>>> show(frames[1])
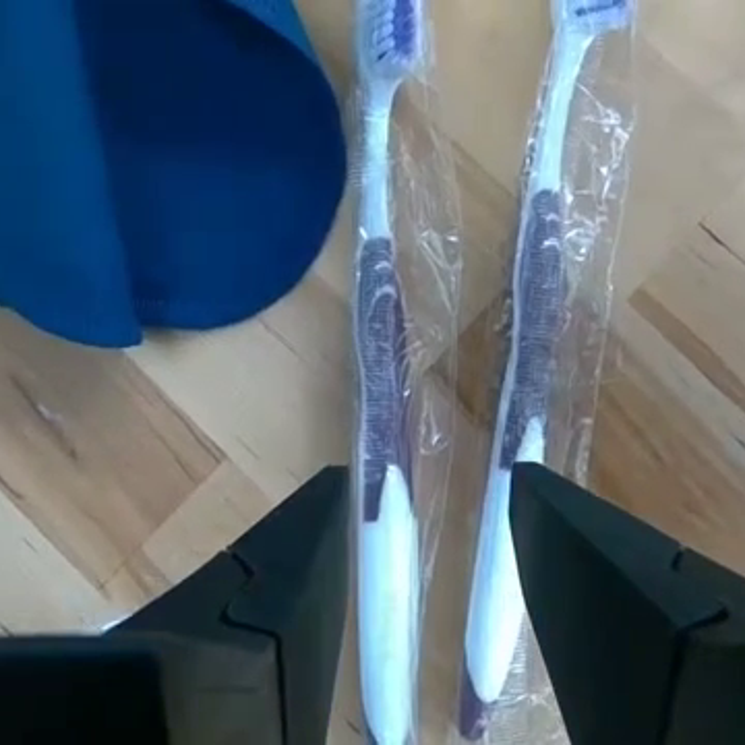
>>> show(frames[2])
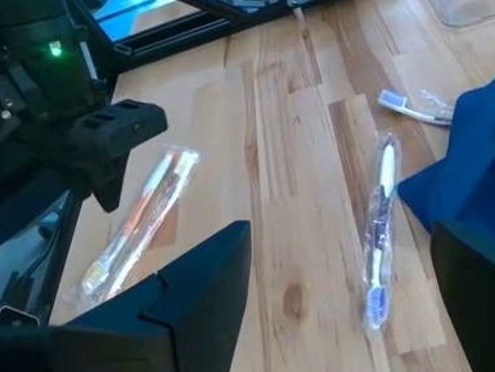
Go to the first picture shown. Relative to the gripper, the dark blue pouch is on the left.
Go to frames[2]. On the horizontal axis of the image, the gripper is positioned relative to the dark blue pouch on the left.
